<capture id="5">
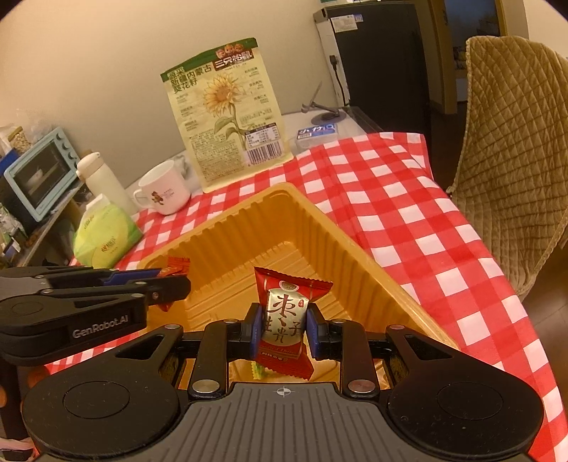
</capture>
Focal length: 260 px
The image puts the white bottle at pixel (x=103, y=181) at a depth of 474 millimeters.
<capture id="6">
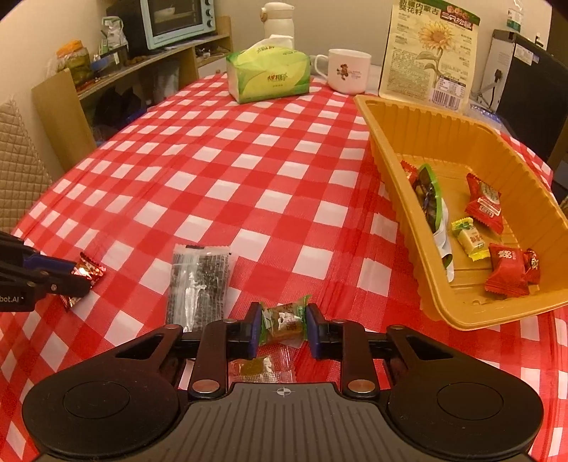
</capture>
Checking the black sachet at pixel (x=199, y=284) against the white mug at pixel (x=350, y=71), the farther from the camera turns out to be the white mug.
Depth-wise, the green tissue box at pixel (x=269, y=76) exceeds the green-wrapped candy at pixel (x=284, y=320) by 251 millimeters.
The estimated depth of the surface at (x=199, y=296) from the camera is 166 millimeters.
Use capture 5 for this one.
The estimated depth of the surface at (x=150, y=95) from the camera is 936 millimeters.
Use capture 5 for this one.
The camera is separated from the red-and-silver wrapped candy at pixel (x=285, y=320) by 125 millimeters.
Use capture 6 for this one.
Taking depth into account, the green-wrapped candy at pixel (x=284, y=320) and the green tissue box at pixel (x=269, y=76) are 410 millimeters apart.
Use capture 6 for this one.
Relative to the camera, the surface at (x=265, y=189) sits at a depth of 262 millimeters.
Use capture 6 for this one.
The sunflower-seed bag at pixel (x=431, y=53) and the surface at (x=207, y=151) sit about 472 millimeters from each other.
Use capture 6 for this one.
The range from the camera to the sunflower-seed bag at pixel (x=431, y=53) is 362 millimeters.
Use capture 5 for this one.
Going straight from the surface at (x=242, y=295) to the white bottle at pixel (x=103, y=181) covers 435 millimeters.
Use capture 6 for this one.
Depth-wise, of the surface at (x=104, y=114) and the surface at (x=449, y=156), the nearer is the surface at (x=449, y=156).
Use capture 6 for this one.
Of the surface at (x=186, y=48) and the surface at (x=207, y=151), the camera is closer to the surface at (x=207, y=151).
